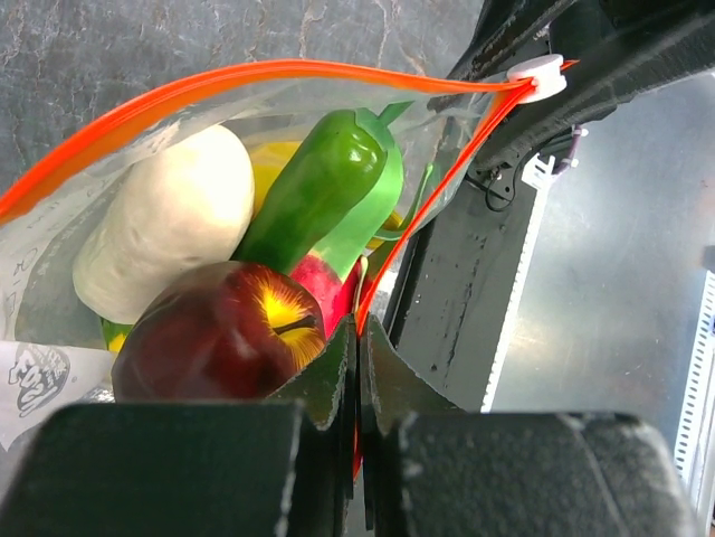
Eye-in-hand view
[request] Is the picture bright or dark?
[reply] Bright and well lit
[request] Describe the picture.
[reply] A robot gripper is at the edge of an open clear plastic bag with an orange zip, holding a dark red apple, a green pepper and other produce-like items.
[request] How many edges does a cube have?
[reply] A cube has 12 edges.
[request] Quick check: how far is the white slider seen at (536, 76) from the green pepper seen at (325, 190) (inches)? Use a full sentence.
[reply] The green pepper seen at (325, 190) lies at a distance from the white slider seen at (536, 76) of about 3.1 inches.
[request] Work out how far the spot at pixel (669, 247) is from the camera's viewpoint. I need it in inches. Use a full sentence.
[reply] The distance from the camera to the spot at pixel (669, 247) is 23.3 inches.
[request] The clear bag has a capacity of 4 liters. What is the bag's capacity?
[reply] The bag's capacity is 4 liters.
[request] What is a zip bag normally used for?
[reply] Storing food or small items
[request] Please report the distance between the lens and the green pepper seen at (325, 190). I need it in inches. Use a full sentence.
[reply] The green pepper seen at (325, 190) sits 6.4 inches from the camera.
